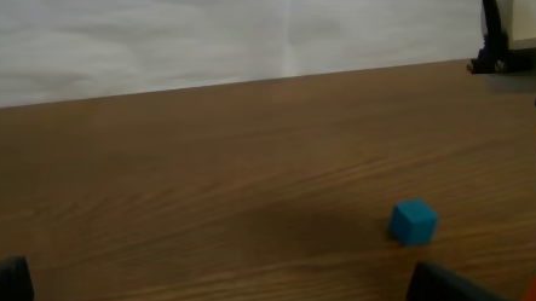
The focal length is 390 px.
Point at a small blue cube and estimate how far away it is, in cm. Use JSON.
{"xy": [413, 219], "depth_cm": 32.7}
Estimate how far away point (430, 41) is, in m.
0.709
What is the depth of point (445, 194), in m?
0.395
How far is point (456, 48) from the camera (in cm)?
73.0
